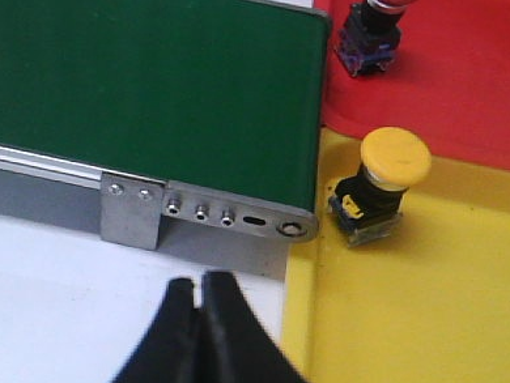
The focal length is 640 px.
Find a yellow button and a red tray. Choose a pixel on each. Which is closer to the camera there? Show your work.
Yellow button: at (394, 154), depth ≈ 34.4 cm
Red tray: at (502, 76), depth ≈ 49.8 cm
Compare the depths: 34.4 < 49.8
Closer: yellow button
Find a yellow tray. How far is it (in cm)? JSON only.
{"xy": [458, 335], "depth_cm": 36.7}
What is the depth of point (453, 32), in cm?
52.4
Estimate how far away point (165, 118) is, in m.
0.351
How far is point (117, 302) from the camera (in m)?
0.358
